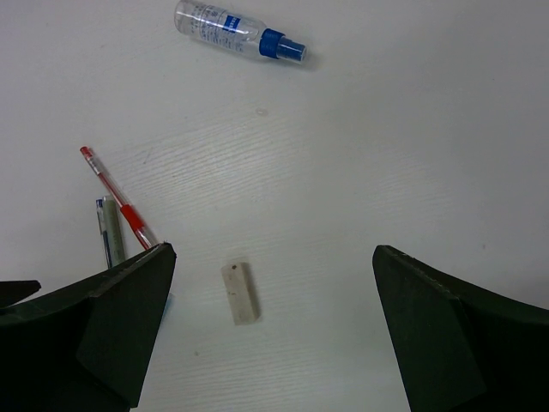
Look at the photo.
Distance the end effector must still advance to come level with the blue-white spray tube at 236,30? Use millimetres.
Estimated 227 millimetres.
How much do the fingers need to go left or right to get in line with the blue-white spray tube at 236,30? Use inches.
About 1.3 inches left.
